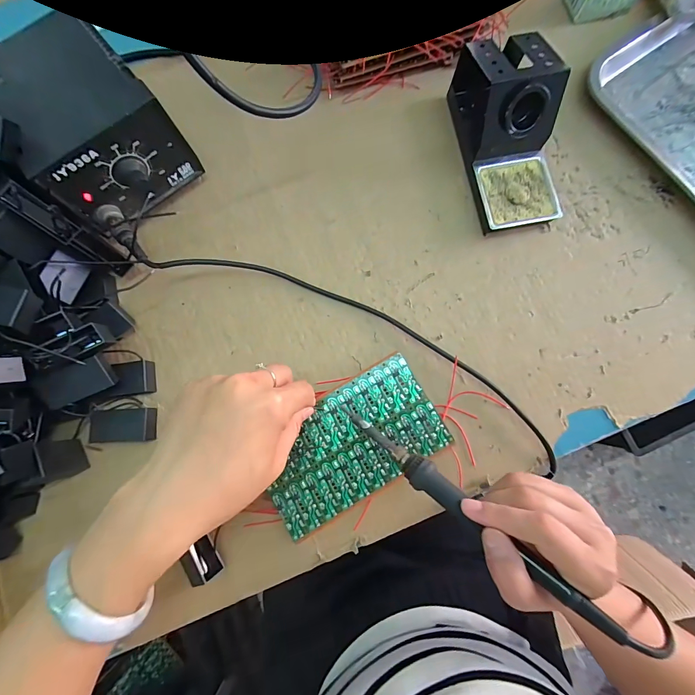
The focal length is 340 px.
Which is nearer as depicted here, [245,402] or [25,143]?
[245,402]

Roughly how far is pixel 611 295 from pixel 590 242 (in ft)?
0.186

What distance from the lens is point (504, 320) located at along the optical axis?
322mm

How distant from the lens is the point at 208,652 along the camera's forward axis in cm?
64.5

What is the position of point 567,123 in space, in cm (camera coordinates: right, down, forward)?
(22.8, -23.2, 35.0)

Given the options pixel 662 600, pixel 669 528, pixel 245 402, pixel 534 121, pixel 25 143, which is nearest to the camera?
pixel 245 402

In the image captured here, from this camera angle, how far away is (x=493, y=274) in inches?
12.85

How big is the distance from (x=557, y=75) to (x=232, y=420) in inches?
14.57

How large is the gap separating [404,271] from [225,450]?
230 mm

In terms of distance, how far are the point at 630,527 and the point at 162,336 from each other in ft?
4.185

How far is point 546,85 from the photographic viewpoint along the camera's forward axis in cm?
28.2

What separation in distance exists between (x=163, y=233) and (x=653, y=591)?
1.094 meters

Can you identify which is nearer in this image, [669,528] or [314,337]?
[314,337]

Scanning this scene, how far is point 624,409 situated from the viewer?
30.3 centimetres

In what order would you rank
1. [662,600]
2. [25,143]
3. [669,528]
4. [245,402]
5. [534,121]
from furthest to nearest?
[669,528] > [662,600] > [534,121] > [25,143] > [245,402]

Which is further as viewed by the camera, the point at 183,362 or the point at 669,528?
the point at 669,528

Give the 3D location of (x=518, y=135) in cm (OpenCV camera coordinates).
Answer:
(15.3, -19.0, 30.2)

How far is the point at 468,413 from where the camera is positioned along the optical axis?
0.305 m

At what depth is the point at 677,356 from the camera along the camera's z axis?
313mm

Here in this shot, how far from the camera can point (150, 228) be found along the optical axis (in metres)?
0.339

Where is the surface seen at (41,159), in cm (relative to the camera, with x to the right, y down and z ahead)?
(-22.6, -13.9, 25.0)

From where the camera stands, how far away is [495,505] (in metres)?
0.212

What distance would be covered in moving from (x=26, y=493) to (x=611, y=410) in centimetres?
51.6
